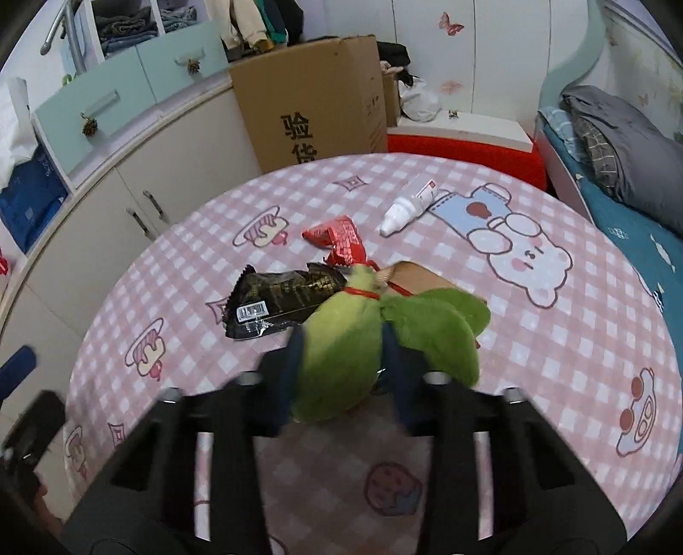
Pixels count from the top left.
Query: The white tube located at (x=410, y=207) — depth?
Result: 0.186 m.
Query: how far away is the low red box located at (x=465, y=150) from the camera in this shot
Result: 0.967 m.
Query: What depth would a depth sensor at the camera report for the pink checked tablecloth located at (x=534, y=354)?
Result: 0.116 m.
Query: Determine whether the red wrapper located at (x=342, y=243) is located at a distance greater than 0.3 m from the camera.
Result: No.
